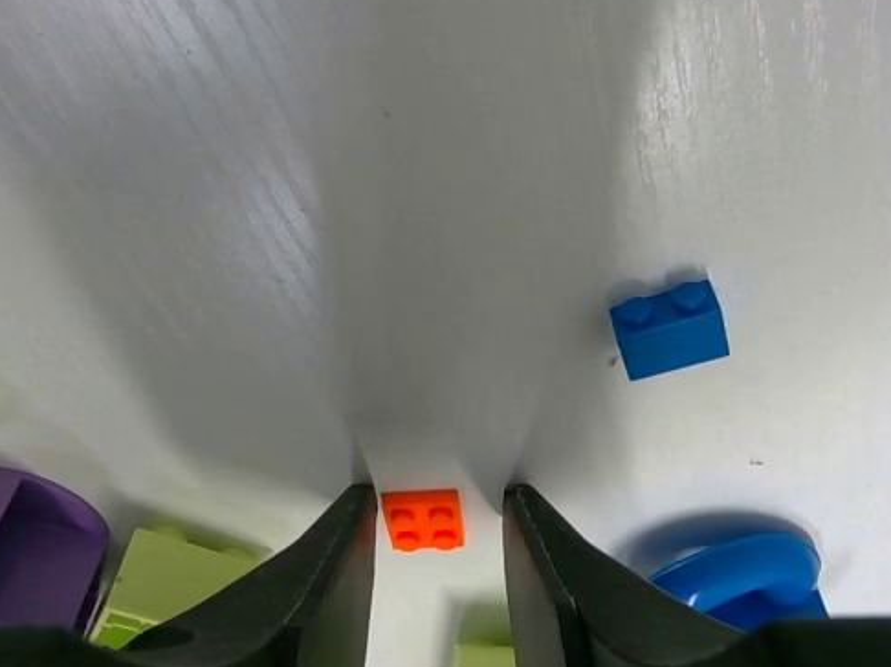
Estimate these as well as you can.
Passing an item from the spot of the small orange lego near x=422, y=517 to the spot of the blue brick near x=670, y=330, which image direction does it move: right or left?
right
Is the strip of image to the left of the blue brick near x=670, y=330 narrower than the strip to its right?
no
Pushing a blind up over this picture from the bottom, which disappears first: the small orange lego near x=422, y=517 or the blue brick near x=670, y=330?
the small orange lego
